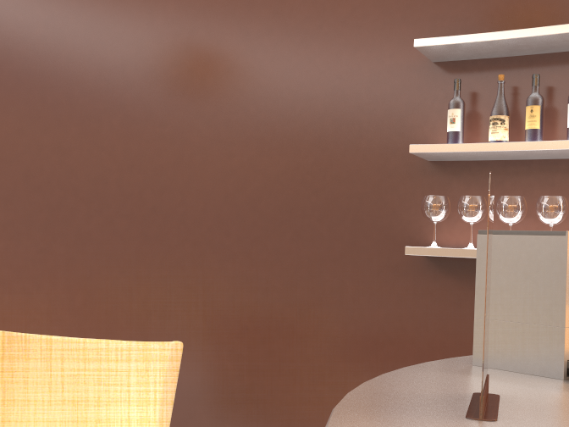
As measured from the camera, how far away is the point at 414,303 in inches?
129

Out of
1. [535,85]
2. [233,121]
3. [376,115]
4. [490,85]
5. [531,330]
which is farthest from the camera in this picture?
[233,121]

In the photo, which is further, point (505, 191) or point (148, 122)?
point (148, 122)

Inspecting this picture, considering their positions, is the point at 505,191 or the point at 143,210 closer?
the point at 505,191

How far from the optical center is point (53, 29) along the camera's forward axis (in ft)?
13.1

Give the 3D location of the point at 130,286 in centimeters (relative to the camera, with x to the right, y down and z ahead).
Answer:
(-76, 36, 380)

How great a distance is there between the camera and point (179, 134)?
12.4ft

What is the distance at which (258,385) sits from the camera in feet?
11.7

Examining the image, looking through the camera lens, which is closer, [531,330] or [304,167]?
[531,330]

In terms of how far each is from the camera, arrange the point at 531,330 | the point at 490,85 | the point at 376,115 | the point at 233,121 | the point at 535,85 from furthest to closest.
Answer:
the point at 233,121 → the point at 376,115 → the point at 490,85 → the point at 535,85 → the point at 531,330

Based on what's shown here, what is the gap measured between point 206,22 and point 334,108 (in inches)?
32.3

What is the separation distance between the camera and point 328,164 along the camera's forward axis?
351cm

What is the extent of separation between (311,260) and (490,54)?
48.2 inches

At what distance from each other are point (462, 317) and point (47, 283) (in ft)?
6.87

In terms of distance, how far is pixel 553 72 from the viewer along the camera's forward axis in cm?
304

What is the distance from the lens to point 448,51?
3131 millimetres

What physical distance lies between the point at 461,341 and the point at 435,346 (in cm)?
12

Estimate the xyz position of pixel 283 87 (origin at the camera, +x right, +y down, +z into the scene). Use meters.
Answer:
(0.00, -0.61, 3.62)

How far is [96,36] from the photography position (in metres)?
3.93

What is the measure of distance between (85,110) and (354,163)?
4.76ft

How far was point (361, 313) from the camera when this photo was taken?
11.1 feet

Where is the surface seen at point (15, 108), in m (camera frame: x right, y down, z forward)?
(-1.39, -0.55, 4.00)

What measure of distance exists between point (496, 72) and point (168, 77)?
1630 millimetres
